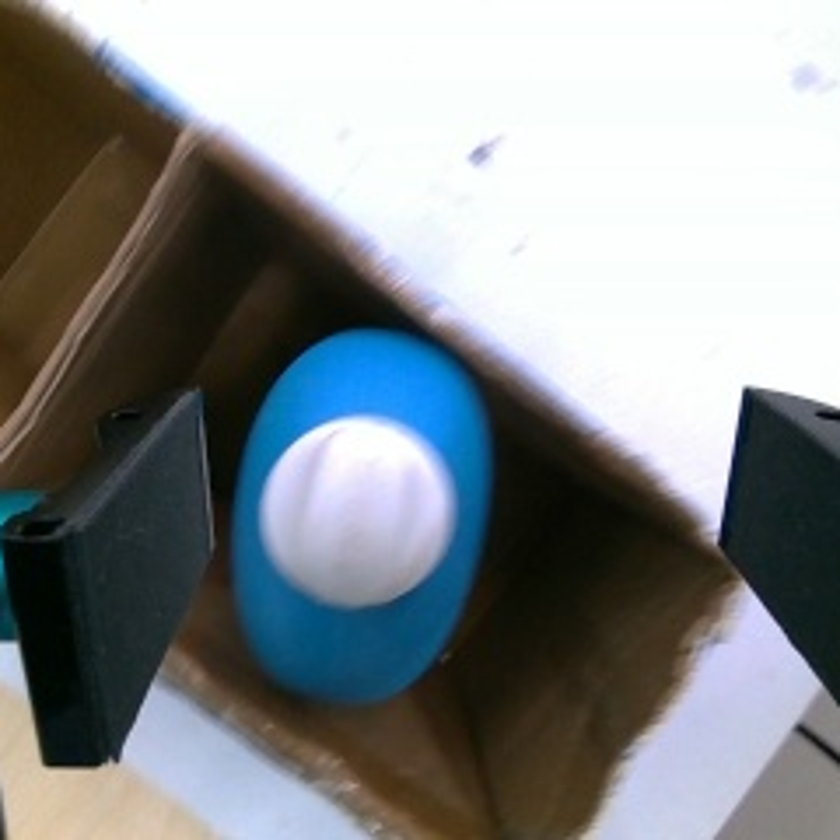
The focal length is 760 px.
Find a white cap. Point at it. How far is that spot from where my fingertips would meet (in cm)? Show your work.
Where the fingertips would meet: pixel (467, 470), depth ≈ 11.4 cm
White cap: pixel (358, 512), depth ≈ 12.7 cm
Ahead = object depth - fingertip depth = 12.7 - 11.4 = 1.3 cm
Right of the fingertips ≈ -1.7 cm
Down from the fingertips ≈ 0.8 cm
Distance = √(ahead² + right² + down²) = √(1.3² + (-1.7)² + 0.8²) = 2.3 cm
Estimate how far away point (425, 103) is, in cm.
32.0
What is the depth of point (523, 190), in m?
0.32
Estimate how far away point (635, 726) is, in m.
0.17
